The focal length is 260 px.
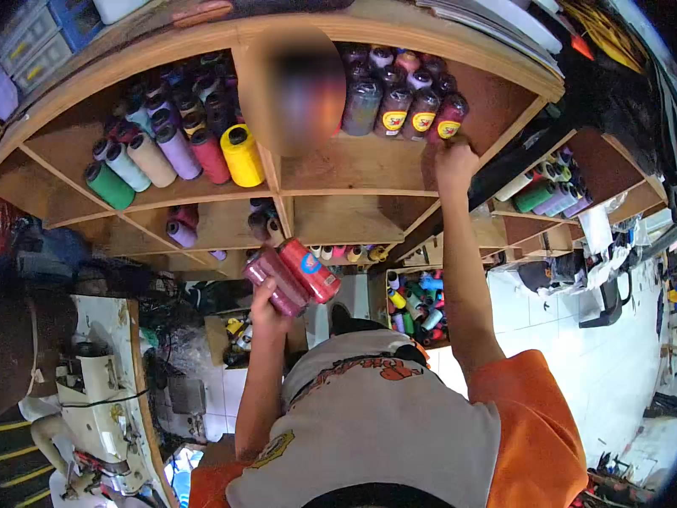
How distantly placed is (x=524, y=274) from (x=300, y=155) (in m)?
1.833

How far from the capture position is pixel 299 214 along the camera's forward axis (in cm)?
76.8

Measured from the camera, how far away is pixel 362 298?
137.3 cm

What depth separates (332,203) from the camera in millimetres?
740

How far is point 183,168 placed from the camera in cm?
35.9

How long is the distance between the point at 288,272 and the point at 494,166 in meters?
0.431

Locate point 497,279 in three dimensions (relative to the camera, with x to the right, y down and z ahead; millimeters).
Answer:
(1030, 157, 1447)

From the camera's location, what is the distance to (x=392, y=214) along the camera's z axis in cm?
75.8

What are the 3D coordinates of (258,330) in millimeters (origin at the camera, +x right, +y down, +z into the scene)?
(-118, 113, 360)

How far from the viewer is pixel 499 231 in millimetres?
827

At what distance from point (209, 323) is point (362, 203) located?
2.576ft

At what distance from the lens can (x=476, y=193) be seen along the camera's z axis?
0.463 metres

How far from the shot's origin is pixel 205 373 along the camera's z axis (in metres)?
1.052

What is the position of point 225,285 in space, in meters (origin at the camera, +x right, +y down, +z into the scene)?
(-0.668, 0.184, 1.424)

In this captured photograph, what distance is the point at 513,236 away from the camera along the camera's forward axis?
103.2cm

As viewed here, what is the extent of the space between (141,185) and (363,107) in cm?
40.5

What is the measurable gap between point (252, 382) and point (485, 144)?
1.719ft

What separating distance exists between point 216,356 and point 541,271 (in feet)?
7.155
